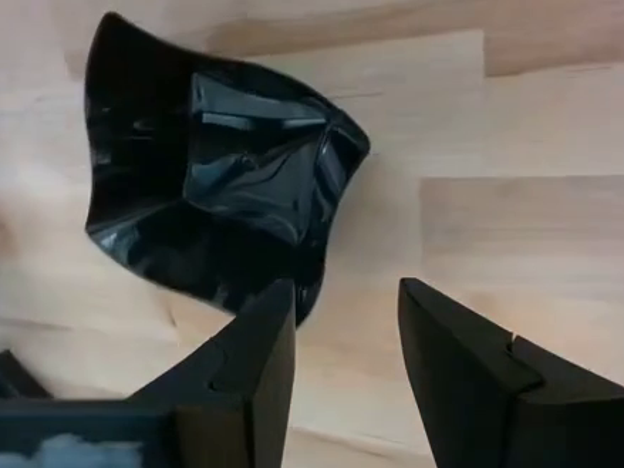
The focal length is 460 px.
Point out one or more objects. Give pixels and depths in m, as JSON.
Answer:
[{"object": "glossy black square plate", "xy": [216, 171], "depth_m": 0.157}, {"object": "desk", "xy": [600, 242], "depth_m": 0.142}]

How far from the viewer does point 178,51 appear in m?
0.135

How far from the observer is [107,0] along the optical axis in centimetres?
16.2

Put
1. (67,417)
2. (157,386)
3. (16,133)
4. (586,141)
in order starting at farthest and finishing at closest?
(16,133)
(586,141)
(157,386)
(67,417)

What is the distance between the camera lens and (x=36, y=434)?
33 millimetres

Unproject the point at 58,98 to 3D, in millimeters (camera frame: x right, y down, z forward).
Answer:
(-106, -57, 192)

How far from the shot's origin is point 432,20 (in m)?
0.129

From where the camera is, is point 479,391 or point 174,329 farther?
point 174,329

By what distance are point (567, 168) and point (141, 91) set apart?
13.0 centimetres

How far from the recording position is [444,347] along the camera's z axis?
80 mm

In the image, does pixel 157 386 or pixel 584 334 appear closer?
pixel 157 386

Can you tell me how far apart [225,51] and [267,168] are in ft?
0.144

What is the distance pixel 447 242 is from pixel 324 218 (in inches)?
1.79

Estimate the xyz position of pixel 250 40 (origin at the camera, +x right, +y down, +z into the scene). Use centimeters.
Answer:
(-2.0, -6.4, 15.1)

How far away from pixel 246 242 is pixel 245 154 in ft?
0.104

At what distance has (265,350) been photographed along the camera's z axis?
0.071 meters

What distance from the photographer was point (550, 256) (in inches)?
5.89

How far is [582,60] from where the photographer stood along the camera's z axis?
4.78 inches
